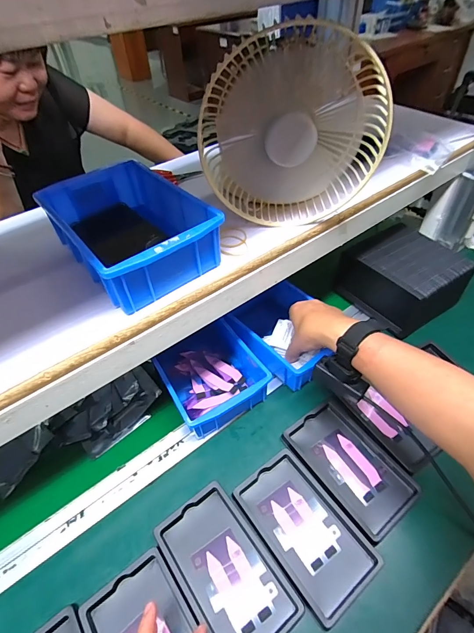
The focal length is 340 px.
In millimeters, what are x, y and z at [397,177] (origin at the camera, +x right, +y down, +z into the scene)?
(250, -216, 531)

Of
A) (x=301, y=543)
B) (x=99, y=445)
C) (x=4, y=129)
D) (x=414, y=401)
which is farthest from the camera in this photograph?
(x=4, y=129)

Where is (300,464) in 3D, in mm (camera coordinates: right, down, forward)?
(83, 192, 445)

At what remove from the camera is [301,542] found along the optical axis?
396 millimetres

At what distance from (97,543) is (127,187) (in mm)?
442

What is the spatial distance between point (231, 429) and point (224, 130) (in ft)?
1.266

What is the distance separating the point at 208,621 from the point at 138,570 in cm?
9.1

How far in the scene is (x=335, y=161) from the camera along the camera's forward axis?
42.2cm

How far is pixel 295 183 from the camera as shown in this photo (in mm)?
440

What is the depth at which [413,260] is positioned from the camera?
57.1cm

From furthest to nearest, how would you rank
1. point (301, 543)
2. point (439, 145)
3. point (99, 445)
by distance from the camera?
point (439, 145) → point (99, 445) → point (301, 543)

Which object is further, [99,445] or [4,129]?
[4,129]

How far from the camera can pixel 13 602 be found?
375 millimetres

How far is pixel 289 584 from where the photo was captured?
14.46 inches

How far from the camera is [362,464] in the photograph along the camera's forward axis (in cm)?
45.1

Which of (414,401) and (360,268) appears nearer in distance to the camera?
(414,401)

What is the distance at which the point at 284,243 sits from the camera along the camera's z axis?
16.18 inches

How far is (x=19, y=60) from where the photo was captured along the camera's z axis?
616 millimetres

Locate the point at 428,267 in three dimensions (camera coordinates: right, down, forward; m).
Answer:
(0.314, -0.081, 0.560)

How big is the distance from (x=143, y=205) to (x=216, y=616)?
487 millimetres

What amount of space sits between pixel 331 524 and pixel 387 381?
0.183m

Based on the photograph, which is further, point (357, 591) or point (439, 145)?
point (439, 145)
